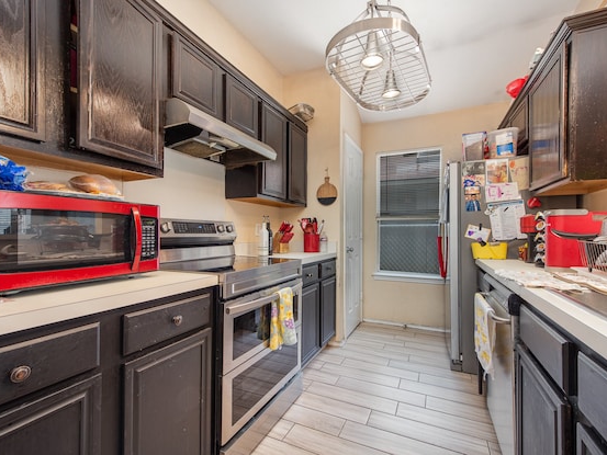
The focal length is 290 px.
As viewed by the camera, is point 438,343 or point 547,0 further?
point 438,343

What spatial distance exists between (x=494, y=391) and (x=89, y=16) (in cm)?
266

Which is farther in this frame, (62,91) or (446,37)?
(446,37)

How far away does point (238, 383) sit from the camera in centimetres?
143

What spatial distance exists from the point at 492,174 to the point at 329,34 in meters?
1.77

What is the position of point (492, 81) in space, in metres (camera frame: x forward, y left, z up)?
(2.90, -1.90, 1.47)

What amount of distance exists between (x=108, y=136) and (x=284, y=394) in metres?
1.73

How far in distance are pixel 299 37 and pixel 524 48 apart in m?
1.96

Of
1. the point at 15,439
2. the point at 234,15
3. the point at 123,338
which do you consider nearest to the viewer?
the point at 15,439

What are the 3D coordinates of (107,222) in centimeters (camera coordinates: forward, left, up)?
(109, 74, 2)

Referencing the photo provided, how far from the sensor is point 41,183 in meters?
1.02

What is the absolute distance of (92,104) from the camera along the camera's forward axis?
1206 millimetres

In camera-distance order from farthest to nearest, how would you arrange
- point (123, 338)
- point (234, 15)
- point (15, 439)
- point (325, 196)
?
point (325, 196)
point (234, 15)
point (123, 338)
point (15, 439)

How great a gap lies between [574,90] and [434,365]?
2159 mm

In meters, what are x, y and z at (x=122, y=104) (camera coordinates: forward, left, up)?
(1.33, 0.83, 0.57)

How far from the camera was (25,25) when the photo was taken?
1.01 m

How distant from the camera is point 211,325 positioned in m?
1.32

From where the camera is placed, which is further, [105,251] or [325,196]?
[325,196]

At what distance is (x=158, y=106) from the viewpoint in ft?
4.93

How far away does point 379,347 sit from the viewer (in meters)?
2.89

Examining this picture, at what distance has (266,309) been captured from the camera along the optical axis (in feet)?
5.49

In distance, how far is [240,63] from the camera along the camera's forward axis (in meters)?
2.56

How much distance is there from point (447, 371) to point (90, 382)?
2.48 m
